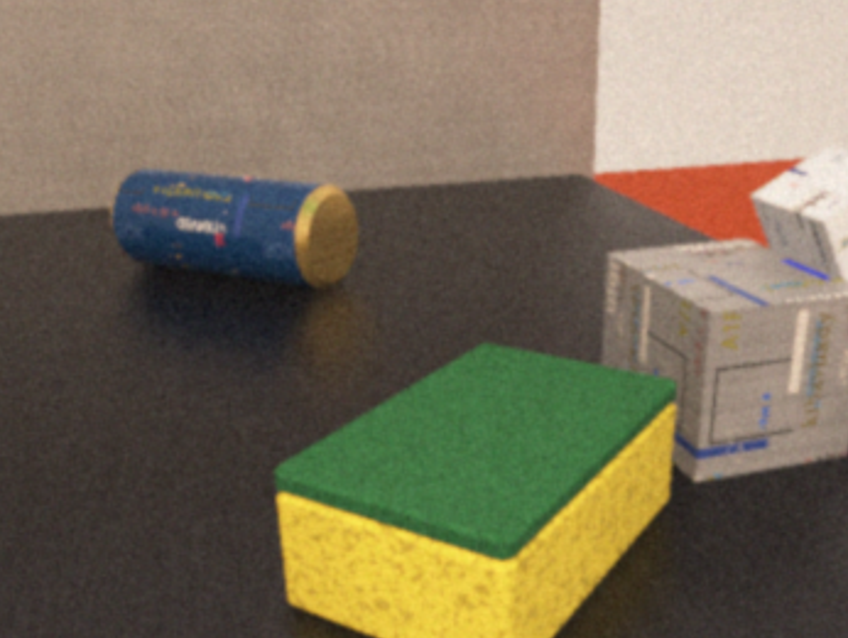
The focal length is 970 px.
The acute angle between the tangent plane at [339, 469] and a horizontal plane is 0°.
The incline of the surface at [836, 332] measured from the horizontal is 90°.
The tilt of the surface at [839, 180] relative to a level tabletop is 27°.
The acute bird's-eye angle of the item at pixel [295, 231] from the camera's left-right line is 30°.
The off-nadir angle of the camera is 71°.
